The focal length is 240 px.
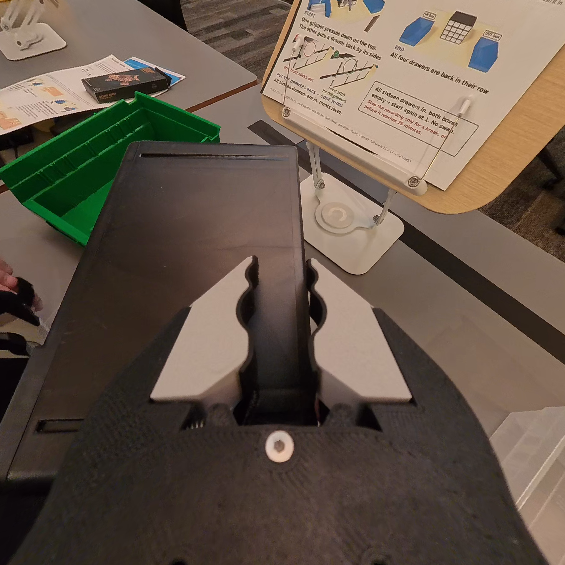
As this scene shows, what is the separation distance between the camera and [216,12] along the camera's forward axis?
8.526 ft

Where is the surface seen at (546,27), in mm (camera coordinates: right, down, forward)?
(237, -229, 213)

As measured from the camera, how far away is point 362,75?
11.22 inches

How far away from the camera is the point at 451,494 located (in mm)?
43

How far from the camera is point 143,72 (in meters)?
0.64

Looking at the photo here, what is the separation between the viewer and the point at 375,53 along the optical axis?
27.6 cm

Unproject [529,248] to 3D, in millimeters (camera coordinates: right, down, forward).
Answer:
(462, -64, 443)

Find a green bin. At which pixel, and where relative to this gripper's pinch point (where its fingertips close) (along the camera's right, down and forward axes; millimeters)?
[91, 171], offset (-373, -202, 310)

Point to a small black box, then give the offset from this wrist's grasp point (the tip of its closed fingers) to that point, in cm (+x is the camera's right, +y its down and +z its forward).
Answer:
[125, 82], offset (-39.5, -48.7, 44.3)

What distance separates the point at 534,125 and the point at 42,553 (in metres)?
0.39

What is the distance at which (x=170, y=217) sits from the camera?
0.18m

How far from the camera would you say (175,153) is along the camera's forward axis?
0.716 feet

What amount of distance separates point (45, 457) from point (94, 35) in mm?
1239

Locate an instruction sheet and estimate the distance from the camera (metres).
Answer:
[397, 91], 0.272 metres

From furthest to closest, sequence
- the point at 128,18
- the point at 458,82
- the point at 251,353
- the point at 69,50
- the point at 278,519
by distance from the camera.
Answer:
the point at 128,18 → the point at 69,50 → the point at 458,82 → the point at 251,353 → the point at 278,519

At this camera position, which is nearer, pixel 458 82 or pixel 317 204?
pixel 458 82

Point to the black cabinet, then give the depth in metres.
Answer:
[189, 244], 0.172 metres

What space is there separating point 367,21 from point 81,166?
1.678ft

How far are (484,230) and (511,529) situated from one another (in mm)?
566

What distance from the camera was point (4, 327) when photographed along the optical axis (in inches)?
10.62

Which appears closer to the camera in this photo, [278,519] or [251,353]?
[278,519]
